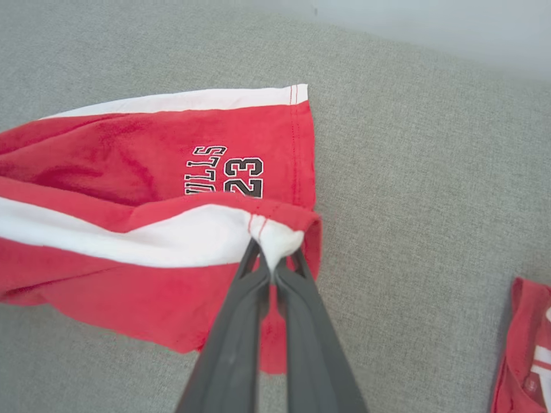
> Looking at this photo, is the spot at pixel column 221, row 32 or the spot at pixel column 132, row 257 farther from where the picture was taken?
the spot at pixel column 221, row 32
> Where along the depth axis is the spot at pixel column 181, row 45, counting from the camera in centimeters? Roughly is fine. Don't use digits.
thirty-one centimetres
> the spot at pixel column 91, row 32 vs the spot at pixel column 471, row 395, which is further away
the spot at pixel column 91, row 32
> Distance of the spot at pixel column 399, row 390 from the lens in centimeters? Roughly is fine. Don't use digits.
eighteen centimetres
